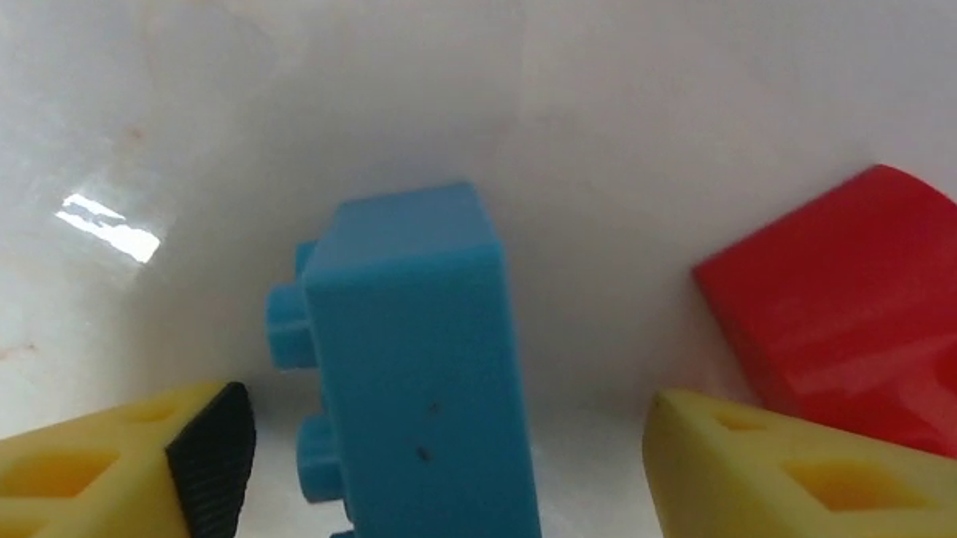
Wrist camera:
**Would you say the red brick seen at <838, 306> is left or right of the gripper?**
right

**to get to the blue brick seen at <414, 354>, which way does the gripper go and how far on each axis
Report lengths in millimetres. Use signs: + is right and up and forward.**
[-4, 30, -21]

